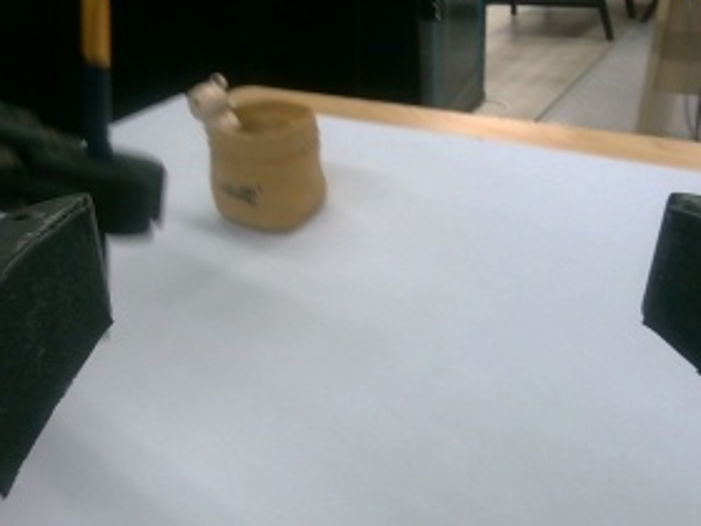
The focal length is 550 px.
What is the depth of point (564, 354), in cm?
26.7
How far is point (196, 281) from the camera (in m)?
0.35
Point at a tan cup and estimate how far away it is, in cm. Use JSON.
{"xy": [269, 164], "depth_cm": 36.2}
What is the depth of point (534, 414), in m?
0.24
